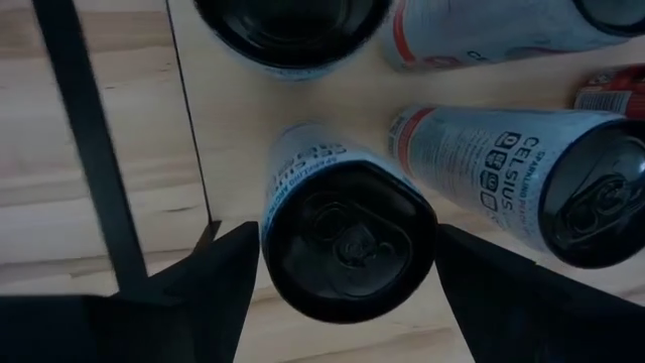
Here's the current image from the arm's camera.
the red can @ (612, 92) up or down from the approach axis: up
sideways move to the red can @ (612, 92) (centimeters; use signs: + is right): +20.5
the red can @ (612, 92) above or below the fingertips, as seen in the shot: above
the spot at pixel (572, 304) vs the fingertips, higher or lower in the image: lower
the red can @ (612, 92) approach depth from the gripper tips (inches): 6.1
